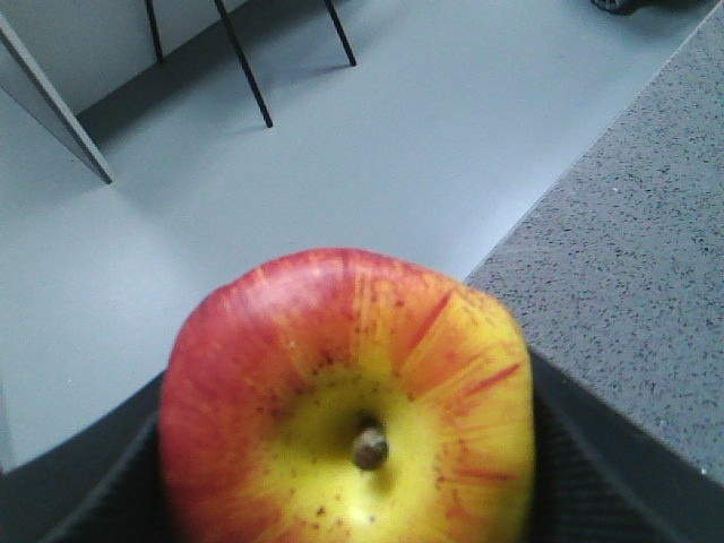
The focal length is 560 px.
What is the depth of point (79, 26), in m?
1.578
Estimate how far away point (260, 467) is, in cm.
8.1
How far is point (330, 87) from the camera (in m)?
1.718
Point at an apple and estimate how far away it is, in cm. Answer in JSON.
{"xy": [347, 390], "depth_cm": 8.5}
